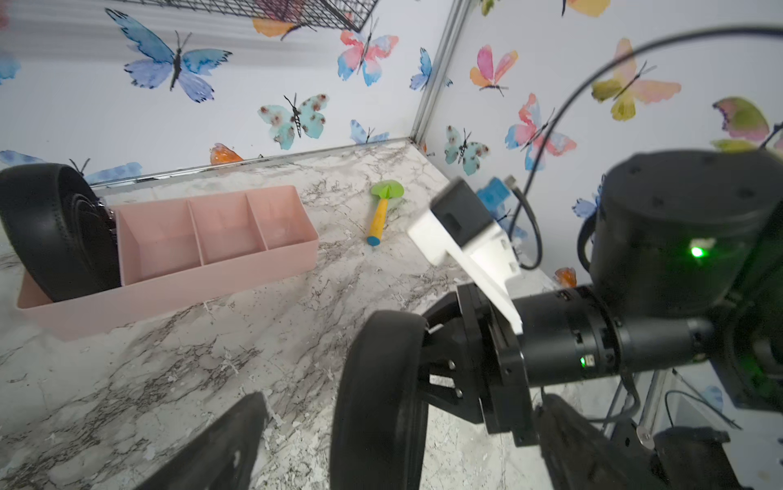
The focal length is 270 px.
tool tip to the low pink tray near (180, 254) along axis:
11.2in
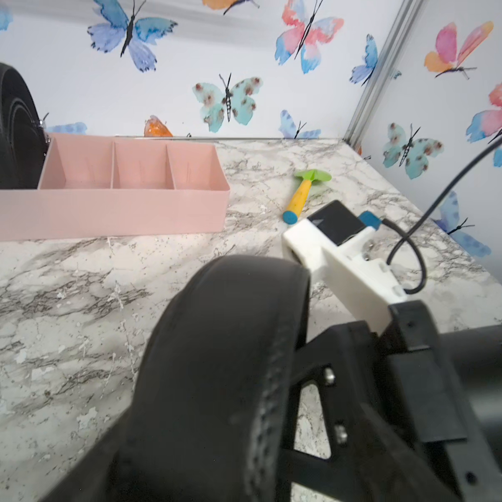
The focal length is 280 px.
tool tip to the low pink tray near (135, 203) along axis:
10.5in
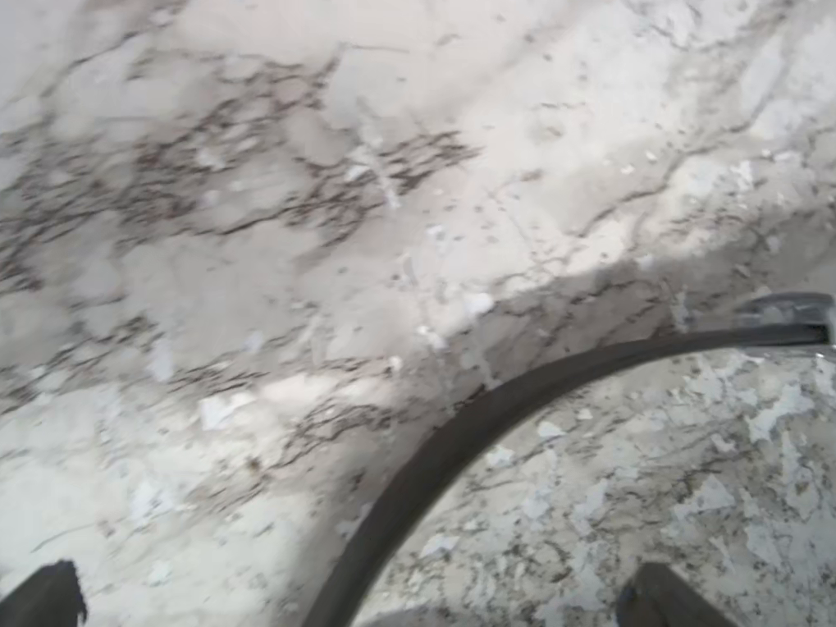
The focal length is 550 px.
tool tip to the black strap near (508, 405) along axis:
3.5in
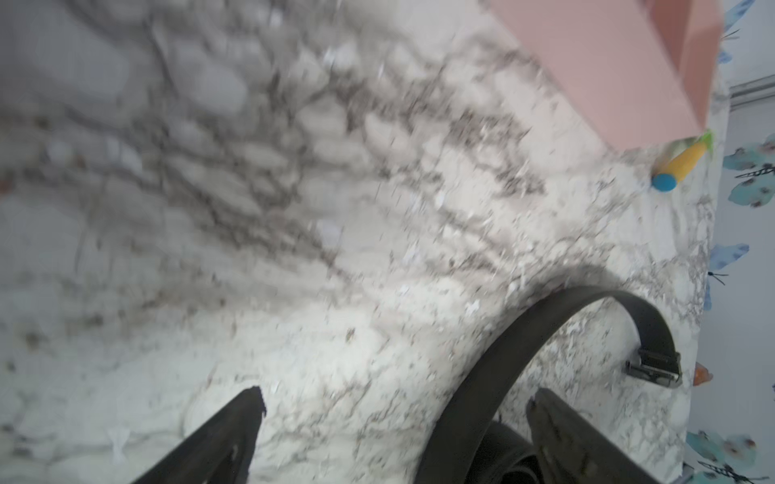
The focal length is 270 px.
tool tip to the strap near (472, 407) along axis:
2.3in
